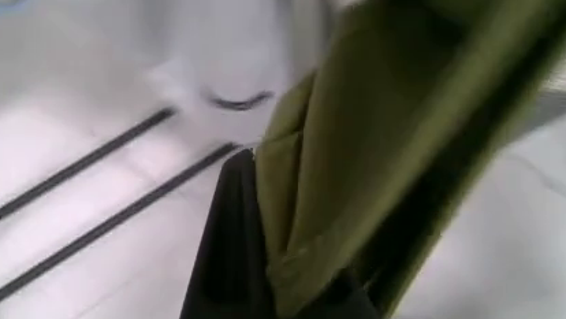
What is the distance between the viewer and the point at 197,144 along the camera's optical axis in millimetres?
861

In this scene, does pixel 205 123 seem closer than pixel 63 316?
No

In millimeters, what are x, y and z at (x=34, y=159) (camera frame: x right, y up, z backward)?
(-487, 1, -807)

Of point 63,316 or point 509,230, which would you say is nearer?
point 63,316

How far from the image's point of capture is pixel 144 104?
895 millimetres

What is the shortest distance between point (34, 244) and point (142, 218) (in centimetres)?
19.8

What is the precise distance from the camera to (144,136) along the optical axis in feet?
2.81

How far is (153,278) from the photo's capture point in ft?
2.39

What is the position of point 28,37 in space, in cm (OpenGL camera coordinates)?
(-59.0, 28.5, -95.6)

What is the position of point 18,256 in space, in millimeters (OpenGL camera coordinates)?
(-467, -172, -715)

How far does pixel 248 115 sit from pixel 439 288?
0.47 m

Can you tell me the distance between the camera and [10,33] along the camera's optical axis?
0.96 metres

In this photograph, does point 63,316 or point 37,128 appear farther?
point 37,128

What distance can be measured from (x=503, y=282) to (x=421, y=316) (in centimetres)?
15.9

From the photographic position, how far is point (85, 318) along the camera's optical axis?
0.69 m

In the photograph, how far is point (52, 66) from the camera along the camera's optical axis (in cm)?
92.2

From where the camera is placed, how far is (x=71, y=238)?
0.74 meters

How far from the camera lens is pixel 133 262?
0.74 metres

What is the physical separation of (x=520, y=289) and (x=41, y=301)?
814mm

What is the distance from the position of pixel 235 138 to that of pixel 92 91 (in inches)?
12.97

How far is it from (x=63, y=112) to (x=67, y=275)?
1.138ft
